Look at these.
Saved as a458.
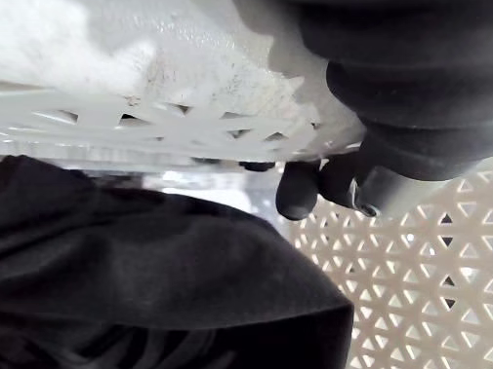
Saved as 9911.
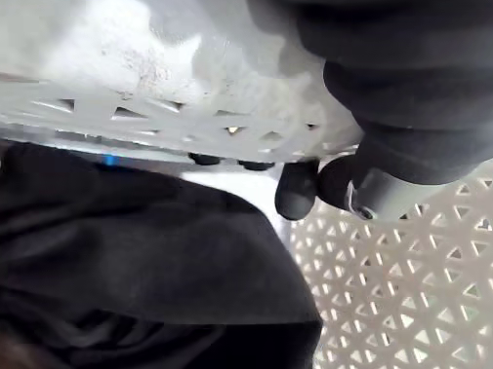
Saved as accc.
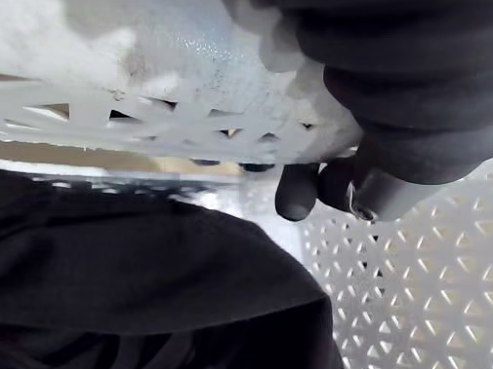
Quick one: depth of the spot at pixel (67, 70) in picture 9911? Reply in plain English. The spot at pixel (67, 70) in picture 9911 has a depth from the camera of 6.2 cm.
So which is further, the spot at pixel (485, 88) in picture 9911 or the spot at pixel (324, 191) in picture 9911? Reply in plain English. From the camera's viewpoint, the farther of the spot at pixel (485, 88) in picture 9911 and the spot at pixel (324, 191) in picture 9911 is the spot at pixel (324, 191) in picture 9911.
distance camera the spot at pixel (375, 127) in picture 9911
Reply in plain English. Measured from the camera, the spot at pixel (375, 127) in picture 9911 is 7.0 cm away.
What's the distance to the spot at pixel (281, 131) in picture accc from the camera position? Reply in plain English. Judging by eye, the spot at pixel (281, 131) in picture accc is 9.5 cm from the camera.
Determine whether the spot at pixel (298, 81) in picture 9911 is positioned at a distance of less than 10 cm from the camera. yes
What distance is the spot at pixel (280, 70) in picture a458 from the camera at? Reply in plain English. The depth of the spot at pixel (280, 70) in picture a458 is 6.3 cm.
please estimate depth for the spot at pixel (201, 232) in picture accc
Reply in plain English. The range from the camera to the spot at pixel (201, 232) in picture accc is 15.3 cm.
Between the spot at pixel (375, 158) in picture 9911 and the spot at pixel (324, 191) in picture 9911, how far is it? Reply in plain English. The distance separating the spot at pixel (324, 191) in picture 9911 and the spot at pixel (375, 158) in picture 9911 is roughly 4.6 cm.
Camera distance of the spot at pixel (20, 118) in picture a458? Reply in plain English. The spot at pixel (20, 118) in picture a458 is at a depth of 8.0 cm.
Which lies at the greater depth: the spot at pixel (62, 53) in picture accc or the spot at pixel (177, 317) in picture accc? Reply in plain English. Of the spot at pixel (62, 53) in picture accc and the spot at pixel (177, 317) in picture accc, the camera is farther from the spot at pixel (177, 317) in picture accc.
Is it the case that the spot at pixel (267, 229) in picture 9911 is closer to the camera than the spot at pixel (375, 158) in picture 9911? no
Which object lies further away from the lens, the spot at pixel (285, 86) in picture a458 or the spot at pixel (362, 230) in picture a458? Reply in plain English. Ranking the spot at pixel (285, 86) in picture a458 and the spot at pixel (362, 230) in picture a458 by depth, the farther comes out as the spot at pixel (362, 230) in picture a458.
